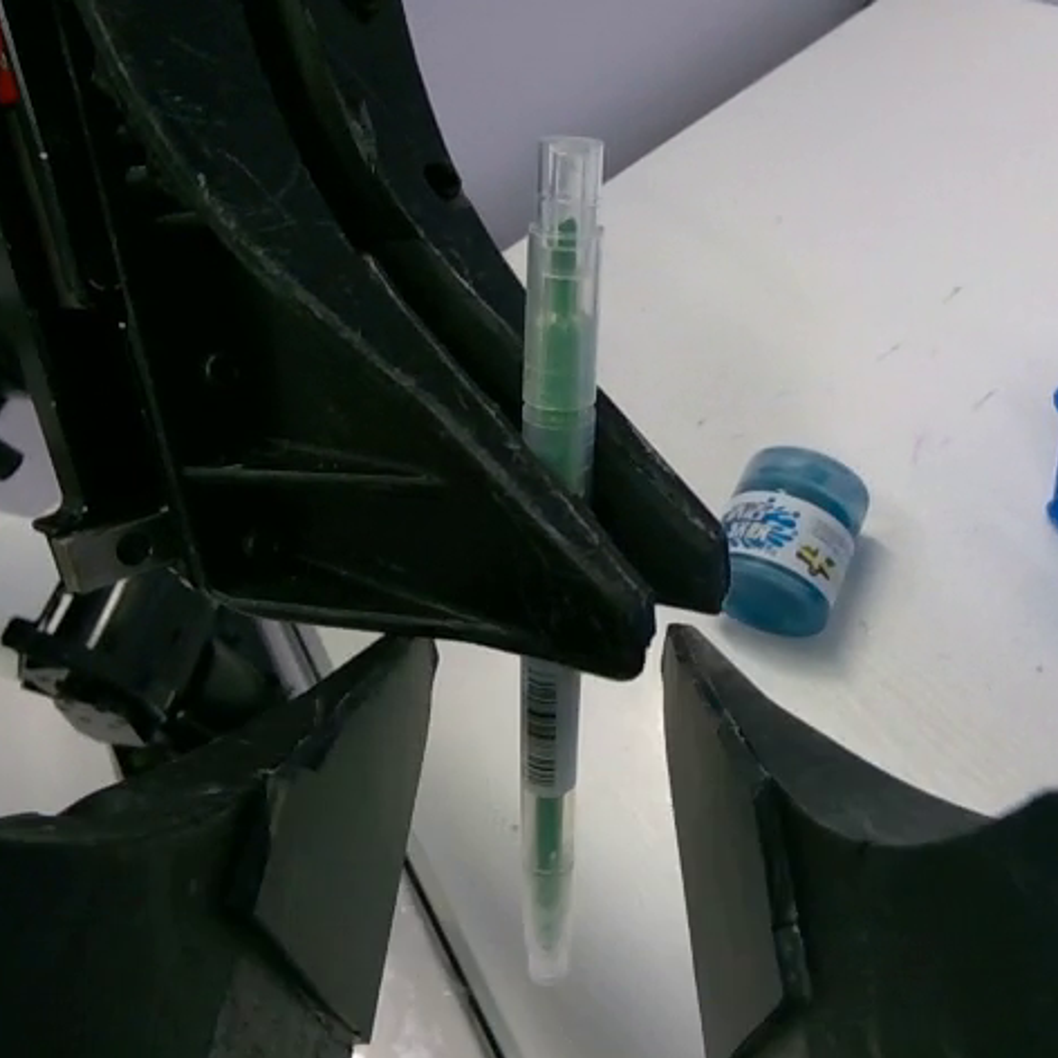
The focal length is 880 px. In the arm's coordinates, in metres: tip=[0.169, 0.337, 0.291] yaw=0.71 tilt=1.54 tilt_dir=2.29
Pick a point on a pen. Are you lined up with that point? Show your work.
Pen: at (561, 326)
Going straight down, the gripper lands at: (543, 644)
Error right in the image ≈ 0.022 m
Error up in the image ≈ 0.013 m
Image right, in the arm's axes = (cos(yaw), sin(yaw)) = (cos(0.71), sin(0.71)) = (0.758, 0.652)
Image up, in the arm's axes = (-sin(yaw), cos(yaw)) = (-0.652, 0.758)
Move = error right · image right + error up · image up = 0.022 · (0.758, 0.652) + 0.013 · (-0.652, 0.758) = (0.008, 0.024) m
New position = tip + move = (0.169, 0.337) + (0.008, 0.024) = (0.177, 0.361) m
Distance to move = √(0.008² + 0.024²) = 0.025 m
Lined up (within 0.02 m)? 0.025 ≥ 0.02, so no
